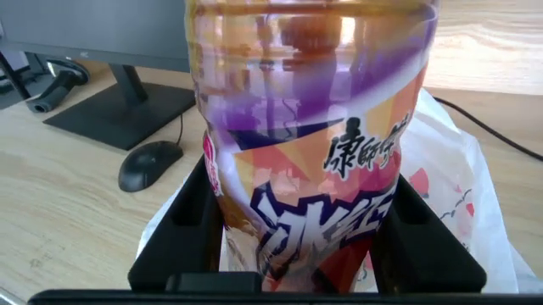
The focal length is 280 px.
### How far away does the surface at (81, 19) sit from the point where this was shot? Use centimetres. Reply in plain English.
The surface at (81, 19) appears at a camera distance of 40.9 cm.

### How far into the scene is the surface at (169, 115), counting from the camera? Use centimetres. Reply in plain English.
The depth of the surface at (169, 115) is 47.4 cm.

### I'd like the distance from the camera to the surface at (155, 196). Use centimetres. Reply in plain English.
Measured from the camera, the surface at (155, 196) is 34.1 cm away.

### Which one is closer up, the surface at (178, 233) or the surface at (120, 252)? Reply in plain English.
When the surface at (178, 233) and the surface at (120, 252) are compared by distance to the camera, the closer is the surface at (178, 233).

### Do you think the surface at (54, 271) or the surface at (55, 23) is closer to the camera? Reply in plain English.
From the camera's viewpoint, the closer of the surface at (54, 271) and the surface at (55, 23) is the surface at (54, 271).

